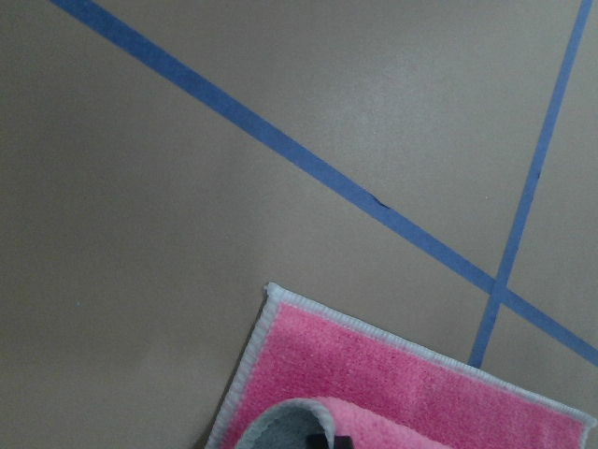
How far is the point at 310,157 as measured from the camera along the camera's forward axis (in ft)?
0.694

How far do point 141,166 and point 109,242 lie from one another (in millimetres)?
34

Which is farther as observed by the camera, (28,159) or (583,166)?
(583,166)

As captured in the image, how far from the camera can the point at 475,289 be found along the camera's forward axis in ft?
0.819

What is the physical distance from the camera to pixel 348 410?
175mm

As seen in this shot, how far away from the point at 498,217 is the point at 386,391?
12.6cm

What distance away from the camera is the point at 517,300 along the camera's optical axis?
0.263 metres

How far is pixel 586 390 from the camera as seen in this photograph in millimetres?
284

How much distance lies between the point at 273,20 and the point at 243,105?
4.7 centimetres

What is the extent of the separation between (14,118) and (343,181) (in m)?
0.142

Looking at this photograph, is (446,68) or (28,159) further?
(446,68)

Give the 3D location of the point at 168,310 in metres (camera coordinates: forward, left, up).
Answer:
(0.179, 0.054, -0.035)

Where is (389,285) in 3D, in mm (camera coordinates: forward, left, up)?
(225, -47, -31)

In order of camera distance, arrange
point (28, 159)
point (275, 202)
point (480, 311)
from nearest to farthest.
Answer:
1. point (28, 159)
2. point (275, 202)
3. point (480, 311)

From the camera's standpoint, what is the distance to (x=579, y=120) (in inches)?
11.90

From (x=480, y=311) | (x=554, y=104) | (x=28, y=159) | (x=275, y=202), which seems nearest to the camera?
(x=28, y=159)

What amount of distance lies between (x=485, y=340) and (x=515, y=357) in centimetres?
2.7

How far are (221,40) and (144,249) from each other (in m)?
0.100

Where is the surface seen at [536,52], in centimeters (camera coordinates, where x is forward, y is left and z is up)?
(28.8, -15.9, 11.6)

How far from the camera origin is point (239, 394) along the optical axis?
18.7 centimetres

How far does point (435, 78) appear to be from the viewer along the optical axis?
0.250m

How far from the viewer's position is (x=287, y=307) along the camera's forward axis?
199mm
